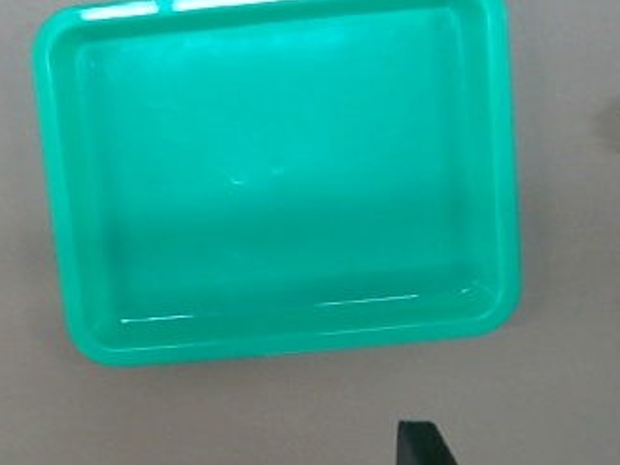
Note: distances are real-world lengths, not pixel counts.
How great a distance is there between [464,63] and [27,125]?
32.5 cm

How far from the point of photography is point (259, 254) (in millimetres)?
560

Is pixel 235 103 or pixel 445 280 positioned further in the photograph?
pixel 445 280

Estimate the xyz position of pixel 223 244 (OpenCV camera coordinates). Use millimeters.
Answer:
(-66, 9, 556)

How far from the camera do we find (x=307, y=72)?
21.01 inches

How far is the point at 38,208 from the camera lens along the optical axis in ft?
1.76

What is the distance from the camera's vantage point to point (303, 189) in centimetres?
55.2

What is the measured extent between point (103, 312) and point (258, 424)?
151 mm

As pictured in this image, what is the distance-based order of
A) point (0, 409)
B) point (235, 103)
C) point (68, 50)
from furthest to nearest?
1. point (0, 409)
2. point (235, 103)
3. point (68, 50)

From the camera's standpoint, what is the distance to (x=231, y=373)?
57.9 cm

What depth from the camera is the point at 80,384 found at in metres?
0.57

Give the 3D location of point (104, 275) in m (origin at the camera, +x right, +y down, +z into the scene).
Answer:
(-0.156, 0.032, 0.548)

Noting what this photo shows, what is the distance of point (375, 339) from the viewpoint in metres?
0.55

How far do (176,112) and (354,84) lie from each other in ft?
0.43

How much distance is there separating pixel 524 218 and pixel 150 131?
28.8 centimetres

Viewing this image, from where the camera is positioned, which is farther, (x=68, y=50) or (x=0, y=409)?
(x=0, y=409)

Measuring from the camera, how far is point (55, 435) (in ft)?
1.90

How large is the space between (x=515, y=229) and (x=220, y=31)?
0.26m

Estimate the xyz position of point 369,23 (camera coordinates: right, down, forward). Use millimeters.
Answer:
(43, -153, 530)

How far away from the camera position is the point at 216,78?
20.82 inches

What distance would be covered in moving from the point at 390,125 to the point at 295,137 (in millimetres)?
70

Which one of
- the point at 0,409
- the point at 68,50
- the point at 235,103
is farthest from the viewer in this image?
the point at 0,409

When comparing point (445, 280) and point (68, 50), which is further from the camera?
point (445, 280)
